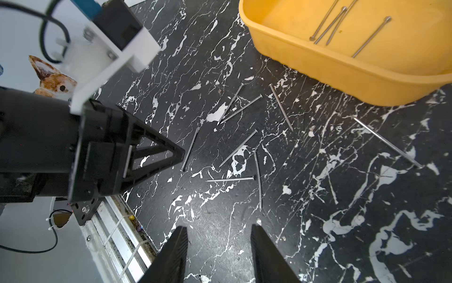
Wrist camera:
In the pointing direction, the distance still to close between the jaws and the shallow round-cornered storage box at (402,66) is 13.8cm.
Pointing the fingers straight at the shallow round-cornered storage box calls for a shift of 20.8cm right and 8.0cm up.
